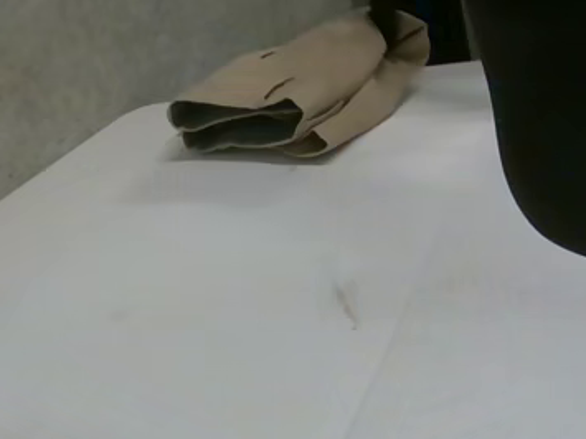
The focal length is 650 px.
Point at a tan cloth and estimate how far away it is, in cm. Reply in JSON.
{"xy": [306, 96], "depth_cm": 56.7}
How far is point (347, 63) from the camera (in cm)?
63.1
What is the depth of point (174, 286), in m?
0.469
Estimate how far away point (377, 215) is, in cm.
47.5
